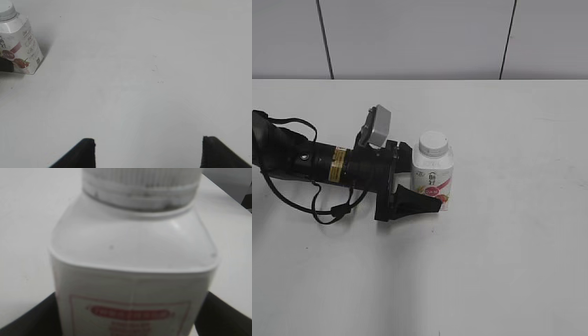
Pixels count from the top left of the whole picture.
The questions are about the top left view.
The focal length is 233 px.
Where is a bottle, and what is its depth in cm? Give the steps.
Location: (18, 41)
Edges: (21, 13), (21, 73)
Apparent size = 73 − 13 = 60 px
Real size ≈ 10.6 cm
Distance from the camera = focal length × real size ÷ apparent size = 233 × 10.6 ÷ 60 = 41.2 cm
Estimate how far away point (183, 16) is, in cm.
58.9
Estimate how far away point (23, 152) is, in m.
0.350
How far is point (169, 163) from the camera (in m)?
0.355
